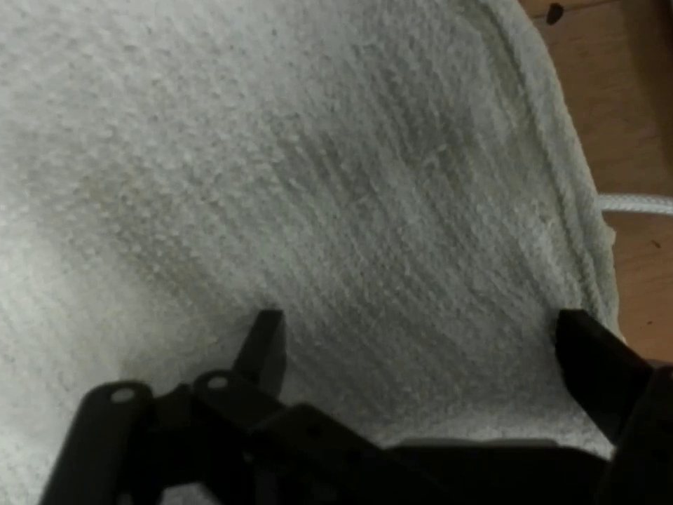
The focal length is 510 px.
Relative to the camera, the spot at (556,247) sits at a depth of 6 in.
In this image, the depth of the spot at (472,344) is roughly 6 in.
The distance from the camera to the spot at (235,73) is 5 in.
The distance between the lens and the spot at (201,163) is 5 in.
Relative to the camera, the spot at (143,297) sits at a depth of 5 in.
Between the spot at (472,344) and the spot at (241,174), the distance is 3 in.
